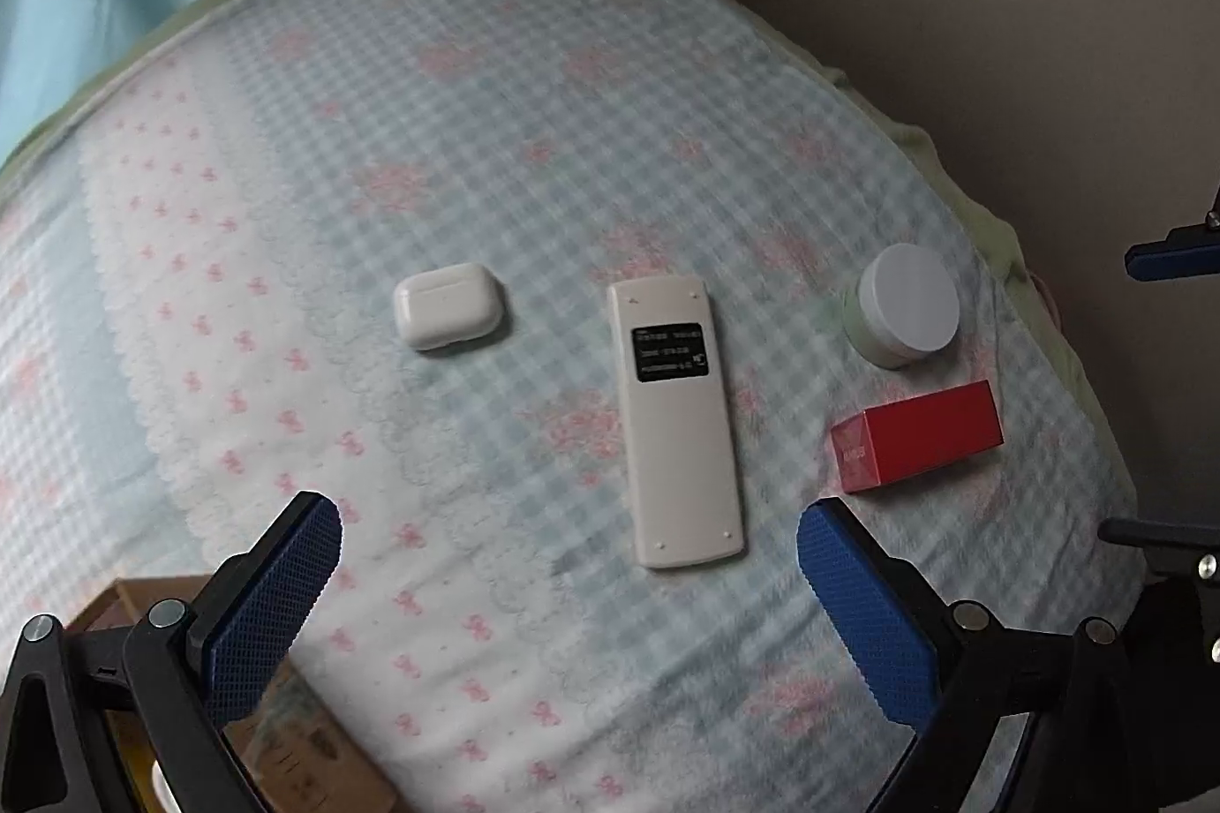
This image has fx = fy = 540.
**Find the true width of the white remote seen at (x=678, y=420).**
I'd estimate 6.4 cm.

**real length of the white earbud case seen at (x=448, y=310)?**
It's about 7.0 cm long.

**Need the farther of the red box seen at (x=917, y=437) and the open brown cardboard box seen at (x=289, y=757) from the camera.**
I think the red box.

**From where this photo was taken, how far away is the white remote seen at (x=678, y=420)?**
It's 30.4 cm away.

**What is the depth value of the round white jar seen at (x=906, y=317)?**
Looks like 29.1 cm.

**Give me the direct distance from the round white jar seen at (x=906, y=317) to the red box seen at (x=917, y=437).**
My estimate is 7.7 cm.

